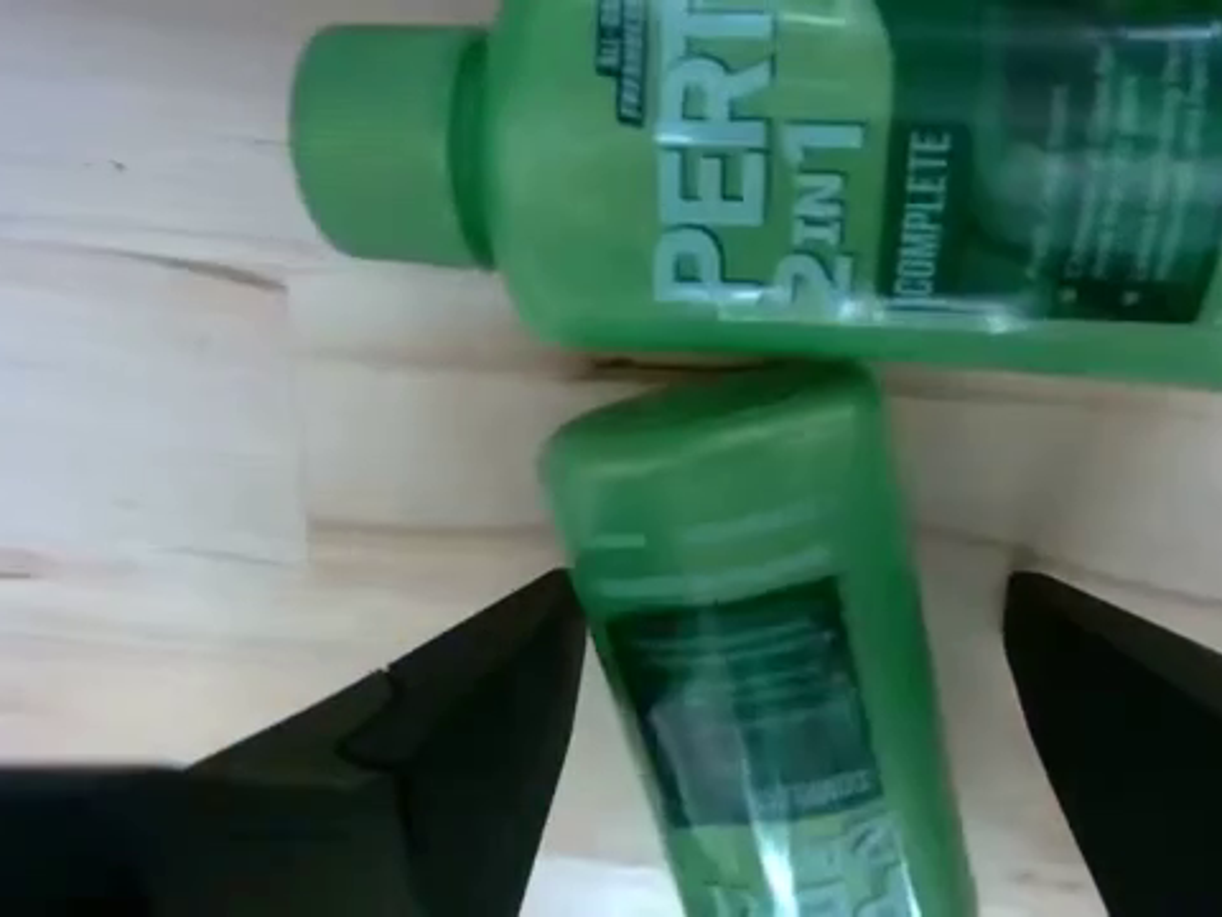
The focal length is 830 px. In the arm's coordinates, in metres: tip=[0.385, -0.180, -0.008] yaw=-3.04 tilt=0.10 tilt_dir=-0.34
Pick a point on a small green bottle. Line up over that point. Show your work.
Small green bottle: pixel (765, 668)
Spot straight below the gripper: (800, 602)
Offset right in the image ≈ -0.004 m
Offset up in the image ≈ 0.003 m
Image right, in the arm's axes = (cos(yaw), sin(yaw)) = (cos(-3.04), sin(-3.04)) = (-0.995, -0.101)
Image up, in the arm's axes = (-sin(yaw), cos(yaw)) = (0.101, -0.995)
Move = offset right × image right + offset up × image up = -0.004 × (-0.995, -0.101) + 0.003 × (0.101, -0.995) = (0.004, -0.003) m
New position = tip + move = (0.385, -0.180) + (0.004, -0.003) = (0.389, -0.183) m
Length of the move = √(0.004² + (-0.003)²) = 0.005 m
Lined up before moving (within 0.02 m)? 0.005 < 0.02, so yes
